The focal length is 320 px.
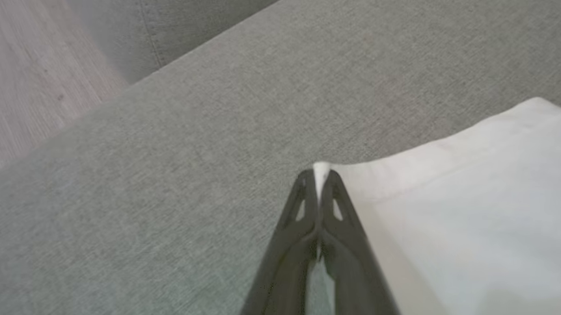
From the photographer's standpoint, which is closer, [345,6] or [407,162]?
[407,162]

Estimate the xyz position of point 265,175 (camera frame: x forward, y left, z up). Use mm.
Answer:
(149, 6, -8)

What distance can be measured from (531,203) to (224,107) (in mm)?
148

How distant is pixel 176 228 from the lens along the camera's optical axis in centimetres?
14.6

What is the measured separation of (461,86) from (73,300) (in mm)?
204

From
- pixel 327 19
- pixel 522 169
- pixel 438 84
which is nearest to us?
pixel 522 169

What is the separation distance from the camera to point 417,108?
0.151 meters

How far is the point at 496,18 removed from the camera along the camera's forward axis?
16.5 centimetres

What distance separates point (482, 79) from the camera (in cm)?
15.1

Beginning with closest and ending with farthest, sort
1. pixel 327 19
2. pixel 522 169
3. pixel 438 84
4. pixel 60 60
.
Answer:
pixel 522 169, pixel 438 84, pixel 327 19, pixel 60 60

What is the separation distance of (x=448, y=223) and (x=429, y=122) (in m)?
0.052

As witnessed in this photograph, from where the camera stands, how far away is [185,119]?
0.171m

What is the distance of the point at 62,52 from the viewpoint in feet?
2.185

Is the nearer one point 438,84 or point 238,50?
point 438,84

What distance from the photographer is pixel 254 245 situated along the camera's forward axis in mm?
138

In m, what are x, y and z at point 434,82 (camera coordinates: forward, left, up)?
(0.155, -0.079, 0.039)

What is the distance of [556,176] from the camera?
120mm

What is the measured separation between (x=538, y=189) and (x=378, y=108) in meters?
0.078

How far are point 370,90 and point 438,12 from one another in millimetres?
69

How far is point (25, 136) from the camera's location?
0.609m

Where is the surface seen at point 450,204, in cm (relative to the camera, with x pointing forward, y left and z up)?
(12.4, -7.0, -1.9)

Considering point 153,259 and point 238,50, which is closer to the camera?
point 153,259

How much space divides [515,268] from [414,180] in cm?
5.0
